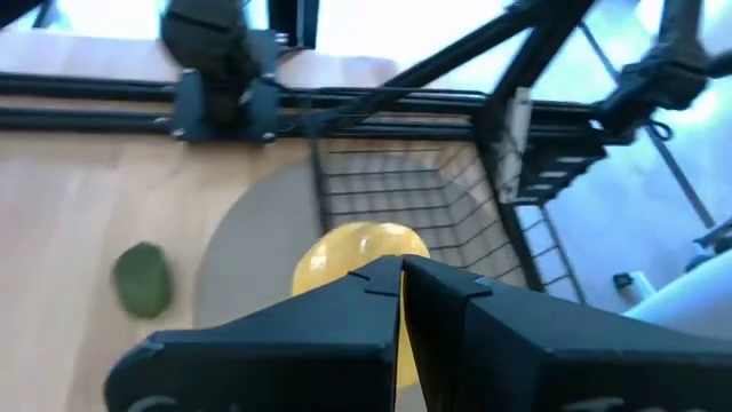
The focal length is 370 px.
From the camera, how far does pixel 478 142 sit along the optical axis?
1.844 ft

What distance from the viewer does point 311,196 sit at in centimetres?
47.3

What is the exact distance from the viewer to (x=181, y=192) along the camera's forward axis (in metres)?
0.440

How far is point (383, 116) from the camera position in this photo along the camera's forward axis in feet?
1.773

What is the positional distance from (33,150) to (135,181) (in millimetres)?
120

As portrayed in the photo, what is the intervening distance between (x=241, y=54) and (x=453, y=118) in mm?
320

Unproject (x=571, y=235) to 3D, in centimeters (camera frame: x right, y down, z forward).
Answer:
(81.4, 10.4, 148.2)

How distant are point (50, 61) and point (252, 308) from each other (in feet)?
1.412

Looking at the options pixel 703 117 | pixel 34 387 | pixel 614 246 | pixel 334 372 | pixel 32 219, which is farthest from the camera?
pixel 703 117

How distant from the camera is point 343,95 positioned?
52.2 cm

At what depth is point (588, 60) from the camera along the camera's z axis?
2.191 meters

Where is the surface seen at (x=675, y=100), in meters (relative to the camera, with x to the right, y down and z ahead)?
(0.422, -0.150, 0.504)

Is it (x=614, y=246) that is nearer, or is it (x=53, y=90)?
(x=53, y=90)

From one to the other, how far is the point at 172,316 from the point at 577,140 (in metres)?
0.611

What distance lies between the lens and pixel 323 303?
0.063 meters

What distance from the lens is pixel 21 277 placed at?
359 millimetres

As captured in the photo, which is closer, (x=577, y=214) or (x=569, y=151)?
(x=569, y=151)

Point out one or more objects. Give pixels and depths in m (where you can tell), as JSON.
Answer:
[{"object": "pear", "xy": [360, 258]}, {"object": "basket", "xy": [399, 196], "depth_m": 0.505}]
